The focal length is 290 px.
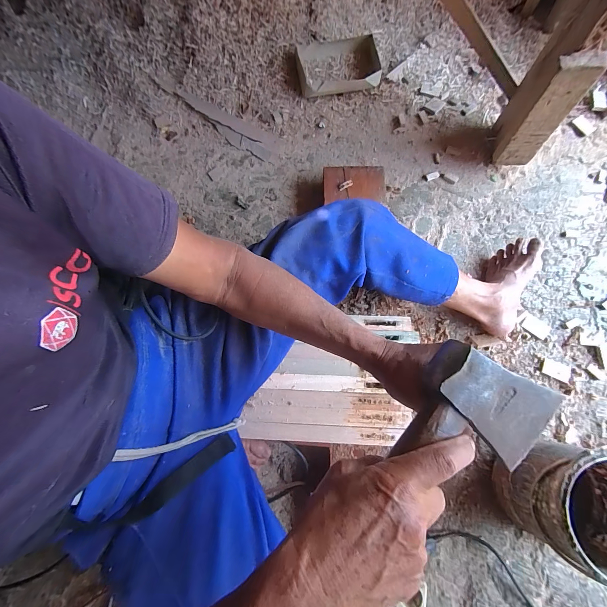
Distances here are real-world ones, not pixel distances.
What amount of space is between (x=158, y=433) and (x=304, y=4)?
1.112 meters

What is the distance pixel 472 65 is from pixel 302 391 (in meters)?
1.042

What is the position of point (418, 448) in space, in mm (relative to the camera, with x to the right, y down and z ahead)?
(90, 113, 224)

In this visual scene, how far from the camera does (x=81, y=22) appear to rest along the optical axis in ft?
2.768

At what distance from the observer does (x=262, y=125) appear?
2.696 ft

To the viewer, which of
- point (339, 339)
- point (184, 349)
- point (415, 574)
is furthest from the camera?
point (184, 349)

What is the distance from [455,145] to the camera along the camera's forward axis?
0.775 m

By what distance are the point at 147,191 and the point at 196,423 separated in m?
0.278

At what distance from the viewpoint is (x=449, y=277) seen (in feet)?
1.857

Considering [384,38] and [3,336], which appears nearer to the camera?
[3,336]

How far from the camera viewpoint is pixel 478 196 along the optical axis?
2.474ft

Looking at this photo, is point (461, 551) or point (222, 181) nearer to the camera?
point (461, 551)

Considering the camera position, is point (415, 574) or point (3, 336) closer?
point (3, 336)

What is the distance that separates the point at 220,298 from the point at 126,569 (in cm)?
32.6

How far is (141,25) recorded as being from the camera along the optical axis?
802 millimetres

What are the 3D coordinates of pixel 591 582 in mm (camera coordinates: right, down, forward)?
(544, 526, 544)

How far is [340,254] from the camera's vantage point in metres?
0.452

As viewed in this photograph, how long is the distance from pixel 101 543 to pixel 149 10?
117.4 cm

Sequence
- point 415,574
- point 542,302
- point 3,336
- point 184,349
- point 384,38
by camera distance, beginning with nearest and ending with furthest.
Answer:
point 3,336 → point 415,574 → point 184,349 → point 542,302 → point 384,38

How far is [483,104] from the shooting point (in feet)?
2.610

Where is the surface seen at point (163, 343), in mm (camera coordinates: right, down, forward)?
(-184, 52, 379)

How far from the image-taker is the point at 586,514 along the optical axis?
0.553 meters

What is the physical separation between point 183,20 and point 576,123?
1.100m
